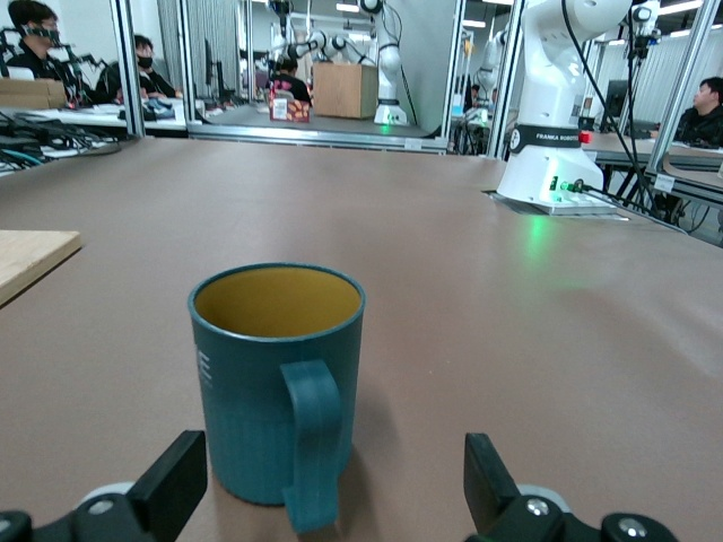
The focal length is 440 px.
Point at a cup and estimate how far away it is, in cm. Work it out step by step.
Pixel: (277, 326)
Edge pixels: (257, 502), (280, 264)
Size in the image = sqrt((280 - 257)**2 + (502 - 264)**2) = 239 px
Real size ~ 11.9 cm
Depth = focal length * real size / size in the image = 440 * 11.9 / 239 = 21.9 cm
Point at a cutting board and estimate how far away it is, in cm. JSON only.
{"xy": [28, 253], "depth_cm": 42.8}
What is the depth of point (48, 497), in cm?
20.4
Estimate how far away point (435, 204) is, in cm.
81.2
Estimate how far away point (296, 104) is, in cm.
236.3
